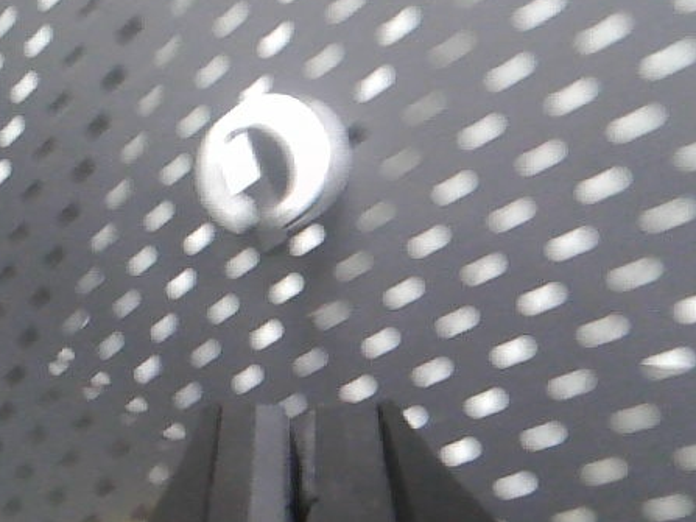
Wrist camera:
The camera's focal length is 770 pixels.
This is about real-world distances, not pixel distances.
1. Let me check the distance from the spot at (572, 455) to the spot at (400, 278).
The segment joining the spot at (572, 455) and the spot at (400, 278) has a length of 6.4 cm.
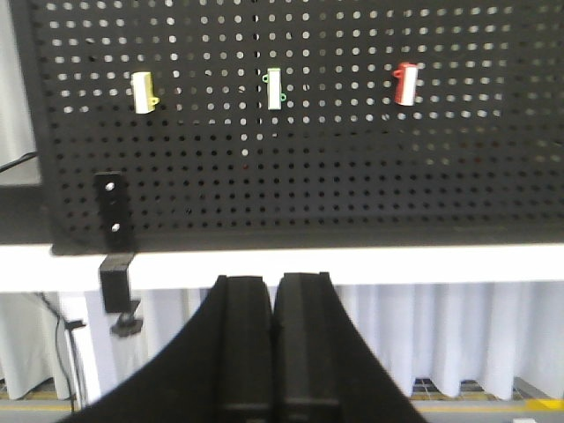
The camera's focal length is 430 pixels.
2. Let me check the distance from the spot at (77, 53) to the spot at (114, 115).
The segment joining the spot at (77, 53) and the spot at (114, 115) has a length of 6.7 cm.
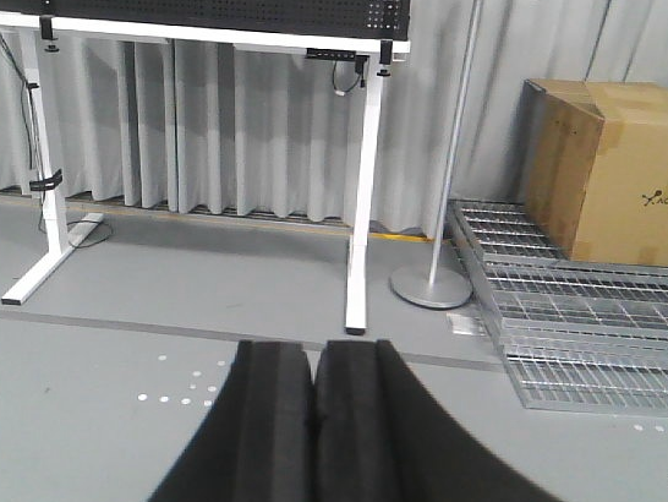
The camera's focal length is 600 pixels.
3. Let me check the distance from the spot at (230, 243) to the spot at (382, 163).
The segment joining the spot at (230, 243) and the spot at (382, 163) has a length of 68.2 cm.
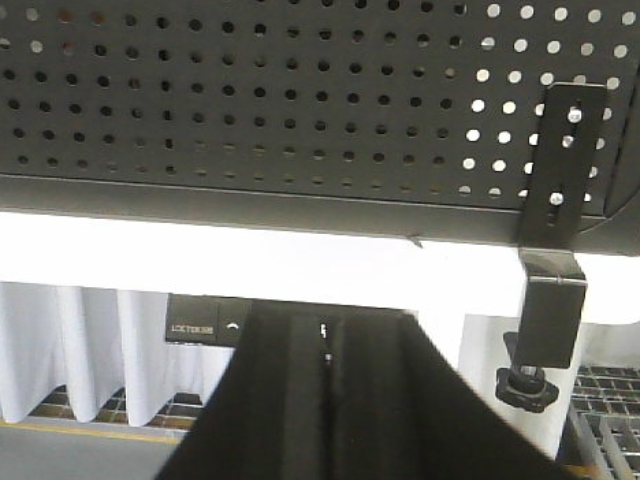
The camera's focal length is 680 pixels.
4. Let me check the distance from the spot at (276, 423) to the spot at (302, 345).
The segment joining the spot at (276, 423) and the spot at (302, 345) has a length of 1.9 cm.
